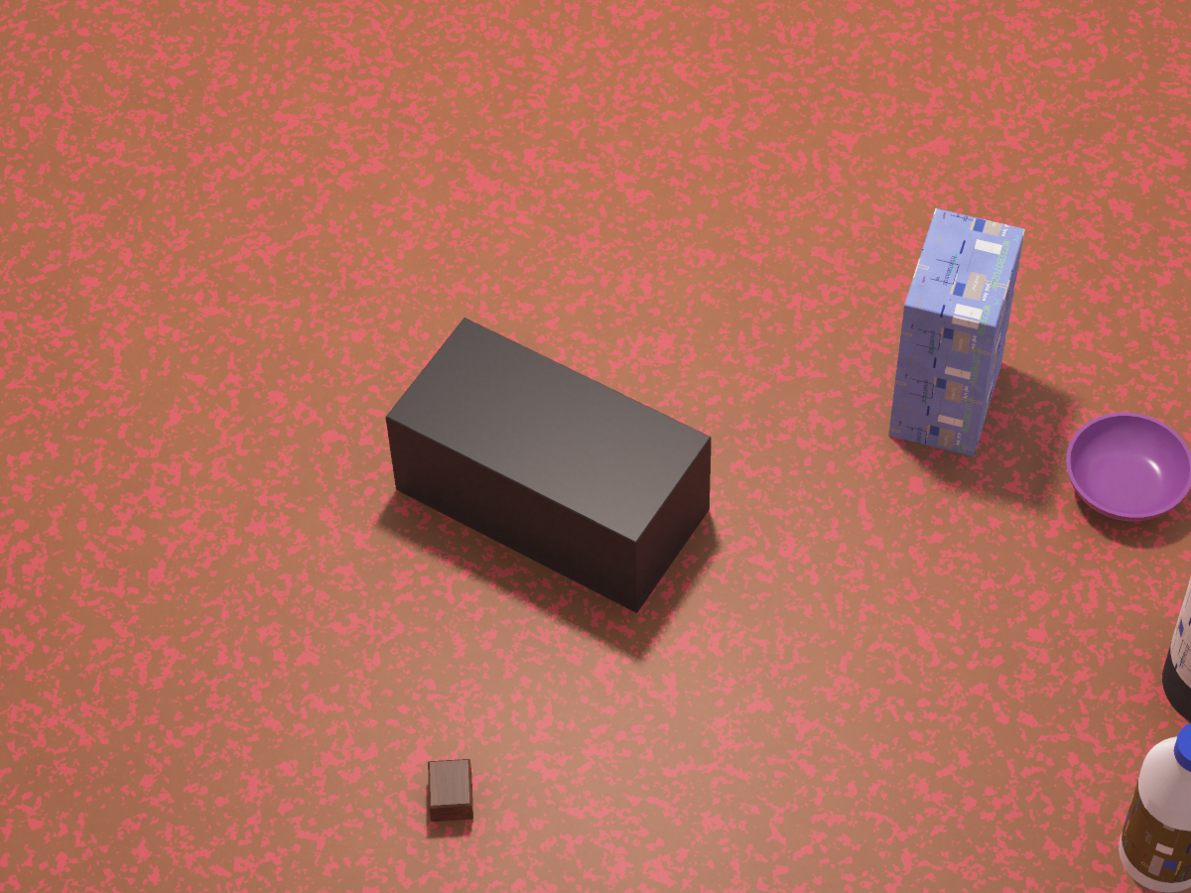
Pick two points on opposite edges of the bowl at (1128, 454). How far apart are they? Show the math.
Physical size ≈ 8.3 cm
Edges: (1128, 413), (1128, 520)
Size in pixels = 520 − 413 = 107 px
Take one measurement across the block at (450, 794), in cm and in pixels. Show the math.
Physical size ≈ 4.1 cm
Edges: (449, 760), (451, 820)
Size in pixels = √((451 − 449)² + (820 − 760)²) = 60 px
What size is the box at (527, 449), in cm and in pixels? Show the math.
Physical size ≈ 23.1 cm
Edges: (408, 388), (691, 534)
Size in pixels = √((691 − 408)² + (534 − 388)²) = 318 px
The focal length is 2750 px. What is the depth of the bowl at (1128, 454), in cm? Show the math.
Distance from the camera = focal length × physical size / size in pixels = 2750 × 8.3 / 107 = 213.3 cm
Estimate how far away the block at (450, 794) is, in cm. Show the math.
Distance from the camera = focal length × physical size / size in pixels = 2750 × 4.1 / 60 = 187.9 cm
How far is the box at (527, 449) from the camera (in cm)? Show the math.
Distance from the camera = focal length × physical size / size in pixels = 2750 × 23.1 / 318 = 199.8 cm
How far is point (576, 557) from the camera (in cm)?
196.7
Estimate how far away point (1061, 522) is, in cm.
201.9
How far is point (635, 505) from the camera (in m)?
1.920
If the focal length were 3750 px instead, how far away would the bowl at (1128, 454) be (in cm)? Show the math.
Distance from the camera = focal length × physical size / size in pixels = 3750 × 8.3 / 107 = 290.9 cm
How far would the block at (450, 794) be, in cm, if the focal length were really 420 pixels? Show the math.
Distance from the camera = focal length × physical size / size in pixels = 420 × 4.1 / 60 = 28.7 cm
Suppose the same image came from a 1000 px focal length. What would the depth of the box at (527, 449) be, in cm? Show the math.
Distance from the camera = focal length × physical size / size in pixels = 1000 × 23.1 / 318 = 72.6 cm
